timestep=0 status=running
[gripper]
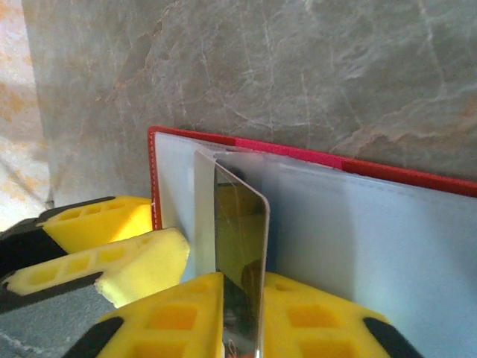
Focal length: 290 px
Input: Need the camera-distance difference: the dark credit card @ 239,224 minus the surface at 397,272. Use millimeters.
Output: about 27 millimetres
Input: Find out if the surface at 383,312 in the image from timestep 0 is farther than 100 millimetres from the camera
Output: no
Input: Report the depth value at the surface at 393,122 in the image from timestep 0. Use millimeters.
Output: about 67 millimetres
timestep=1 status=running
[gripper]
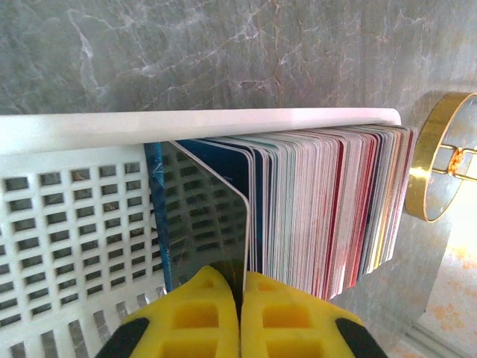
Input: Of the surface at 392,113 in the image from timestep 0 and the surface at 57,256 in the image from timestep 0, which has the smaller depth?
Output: the surface at 392,113 in the image from timestep 0
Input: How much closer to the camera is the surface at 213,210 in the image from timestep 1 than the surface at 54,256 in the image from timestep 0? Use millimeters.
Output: 61 millimetres
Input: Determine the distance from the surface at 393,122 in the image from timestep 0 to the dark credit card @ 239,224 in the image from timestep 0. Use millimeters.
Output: about 51 millimetres
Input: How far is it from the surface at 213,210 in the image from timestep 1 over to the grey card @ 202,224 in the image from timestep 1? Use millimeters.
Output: about 10 millimetres
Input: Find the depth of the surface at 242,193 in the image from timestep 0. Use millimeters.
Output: about 86 millimetres
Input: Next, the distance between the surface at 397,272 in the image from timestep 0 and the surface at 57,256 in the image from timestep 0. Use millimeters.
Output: about 154 millimetres
